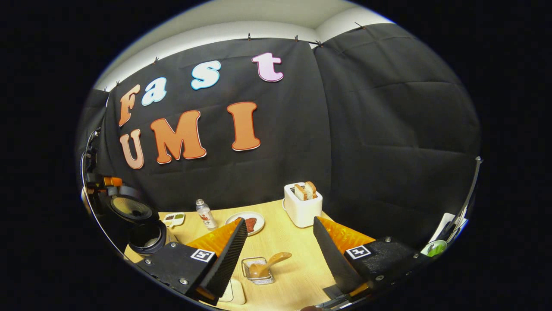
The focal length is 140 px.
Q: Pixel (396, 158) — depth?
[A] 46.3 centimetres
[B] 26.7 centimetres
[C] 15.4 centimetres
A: A
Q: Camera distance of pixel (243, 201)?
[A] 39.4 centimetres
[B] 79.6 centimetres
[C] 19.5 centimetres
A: B
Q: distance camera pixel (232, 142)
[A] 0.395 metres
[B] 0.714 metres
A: B
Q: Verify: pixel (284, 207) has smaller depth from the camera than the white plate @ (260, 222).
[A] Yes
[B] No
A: B
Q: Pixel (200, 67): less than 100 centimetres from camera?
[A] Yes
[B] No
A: A
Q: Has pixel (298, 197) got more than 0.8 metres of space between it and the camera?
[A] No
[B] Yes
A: A
